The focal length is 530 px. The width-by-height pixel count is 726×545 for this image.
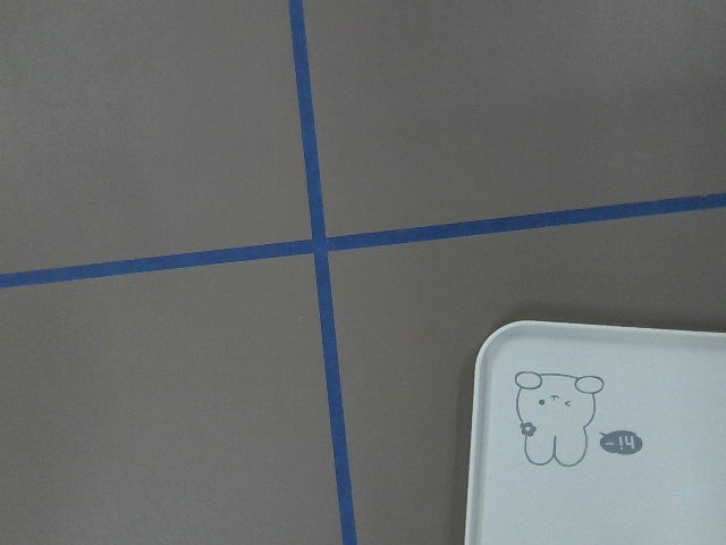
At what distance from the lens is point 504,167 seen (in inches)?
14.56

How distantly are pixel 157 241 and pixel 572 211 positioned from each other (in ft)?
0.969

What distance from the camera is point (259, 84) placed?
1.245ft

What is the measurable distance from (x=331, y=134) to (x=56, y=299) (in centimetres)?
23.4

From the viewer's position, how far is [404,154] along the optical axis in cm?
37.3

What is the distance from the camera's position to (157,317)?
1.248ft

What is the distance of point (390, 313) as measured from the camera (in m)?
0.372

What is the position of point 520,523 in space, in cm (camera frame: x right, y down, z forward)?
(10.7, 17.0, 36.1)

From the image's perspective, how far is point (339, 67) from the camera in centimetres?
37.7

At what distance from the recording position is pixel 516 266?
0.368m

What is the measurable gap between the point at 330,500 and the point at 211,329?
0.482 feet

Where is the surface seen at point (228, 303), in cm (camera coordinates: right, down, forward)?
(-9.7, 2.0, 37.8)

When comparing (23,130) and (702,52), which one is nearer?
(702,52)

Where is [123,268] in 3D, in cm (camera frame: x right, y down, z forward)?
(-17.4, -0.5, 38.2)

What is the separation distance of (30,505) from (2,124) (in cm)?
28.1

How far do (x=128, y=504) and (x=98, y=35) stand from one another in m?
0.342

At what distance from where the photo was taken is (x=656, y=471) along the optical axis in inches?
14.11

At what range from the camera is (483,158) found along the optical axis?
0.371m

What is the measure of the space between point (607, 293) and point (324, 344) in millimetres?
200
